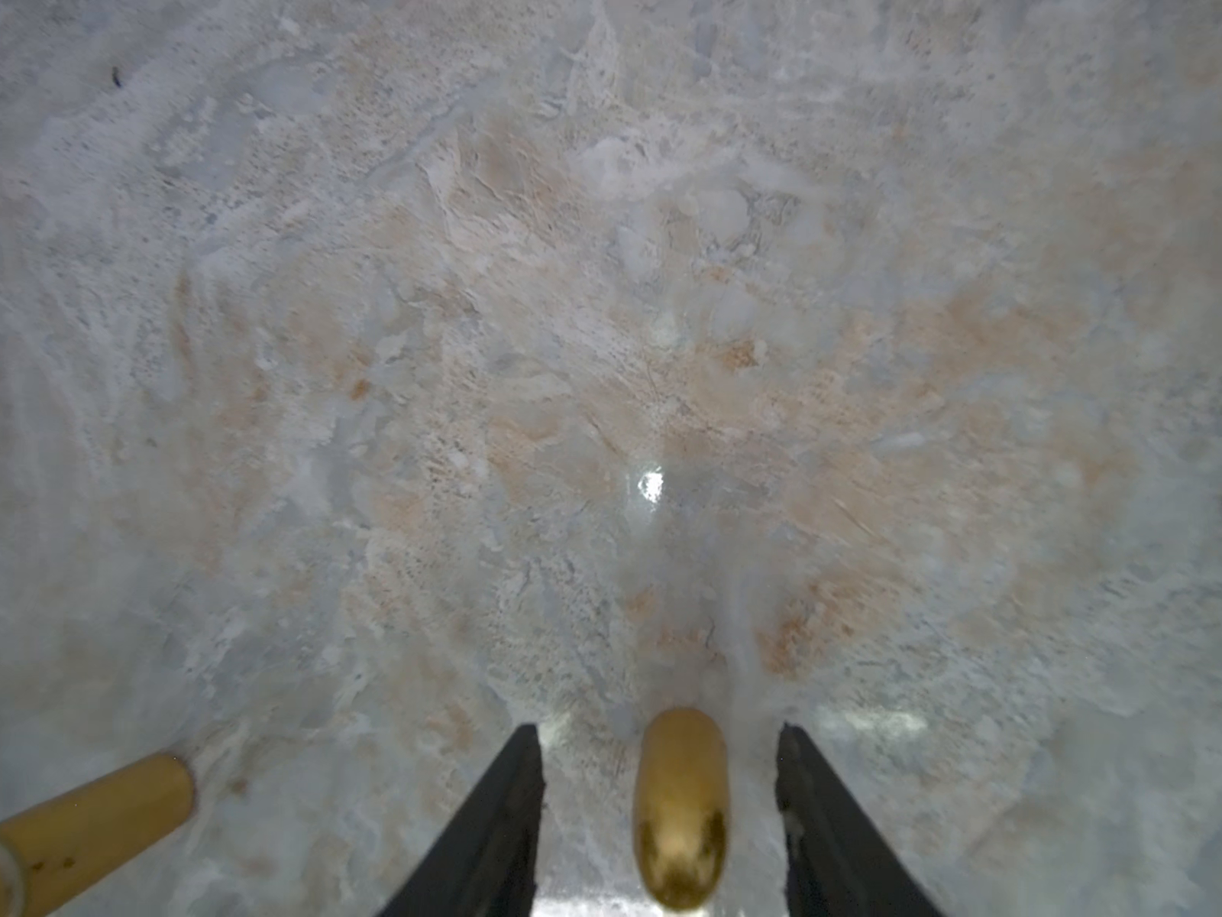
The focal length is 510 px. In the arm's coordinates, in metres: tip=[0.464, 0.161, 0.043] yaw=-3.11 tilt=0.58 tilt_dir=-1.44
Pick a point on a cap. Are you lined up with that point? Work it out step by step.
Cap: at (681, 811)
Where the gripper would land: (670, 752)
Gap right in the picture ~ 0.002 m
Gap up in the picture ~ -0.005 m
Picture right, in the arm's axes = (cos(yaw), sin(yaw)) = (cos(-3.11), sin(-3.11)) = (-1.000, -0.032)
Picture up, in the arm's axes = (-sin(yaw), cos(yaw)) = (0.032, -1.000)
Move = gap right * picture right + gap up * picture up = 0.002 * (-1.000, -0.032) + (-0.005) * (0.032, -1.000) = (-0.002, 0.005) m
Goal = tip + move = (0.464, 0.161) + (-0.002, 0.005) = (0.462, 0.166) m
Distance to move = sqrt((-0.002)**2 + 0.005**2) = 0.005 m
Lined up (within 0.02 m)? 0.005 < 0.02, so yes
